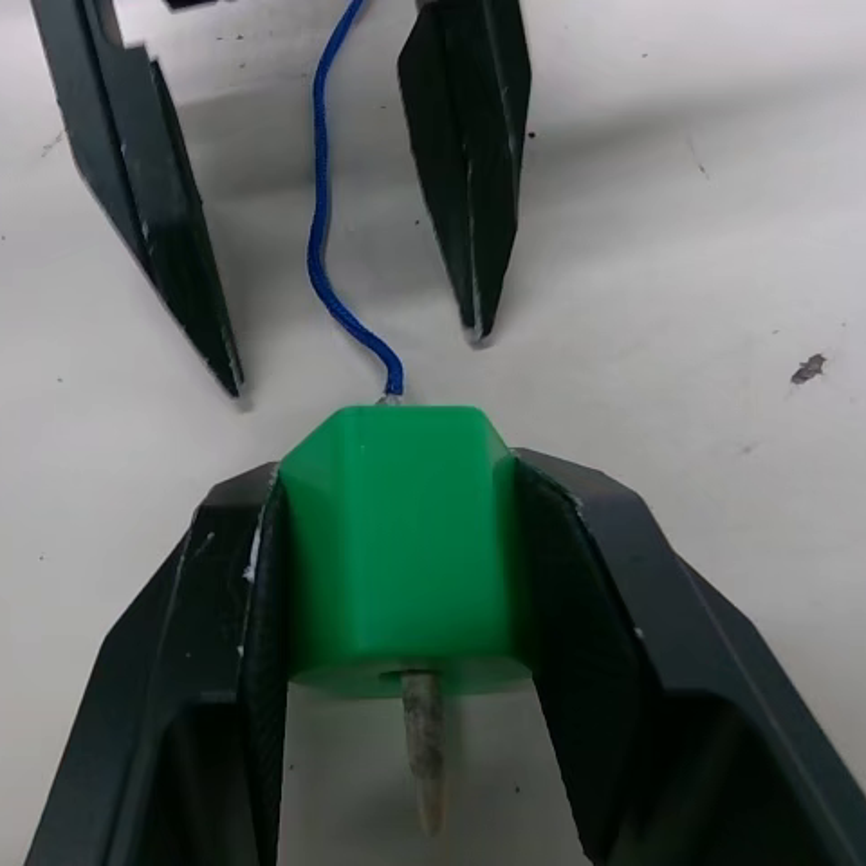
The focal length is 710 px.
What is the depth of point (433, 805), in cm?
8.2
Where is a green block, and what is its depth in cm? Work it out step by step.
Location: (399, 491)
Endpoints: (396, 406), (411, 667)
Apparent size = √((411 - 396)² + (667 - 406)²) = 261 px
Real size ≈ 2.9 cm
Depth = focal length × real size / apparent size = 710 × 2.9 / 261 = 7.9 cm
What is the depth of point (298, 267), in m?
0.131
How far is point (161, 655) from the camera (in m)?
0.061
